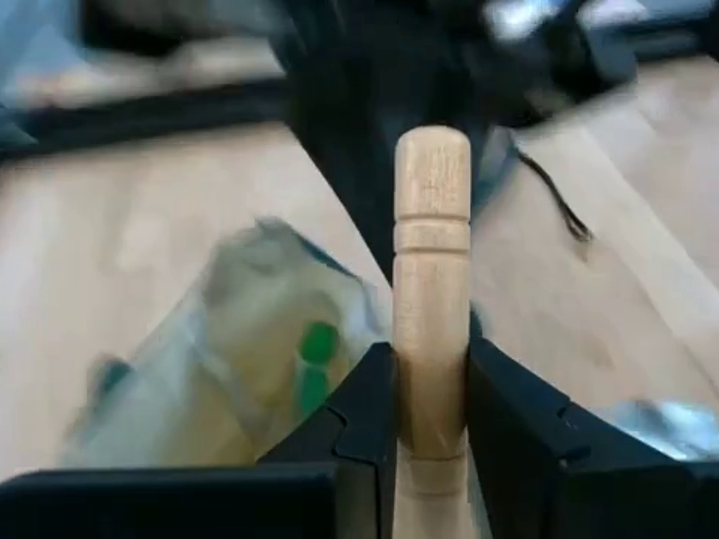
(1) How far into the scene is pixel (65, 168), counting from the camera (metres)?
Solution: 0.45 m.
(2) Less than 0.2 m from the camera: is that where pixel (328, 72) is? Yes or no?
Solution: Yes.
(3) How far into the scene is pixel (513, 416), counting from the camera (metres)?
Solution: 0.07 m.
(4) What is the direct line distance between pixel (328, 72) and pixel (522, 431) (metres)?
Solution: 0.11 m.
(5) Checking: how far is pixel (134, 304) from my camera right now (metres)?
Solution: 0.35 m.
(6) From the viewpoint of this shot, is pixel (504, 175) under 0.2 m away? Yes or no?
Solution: No.
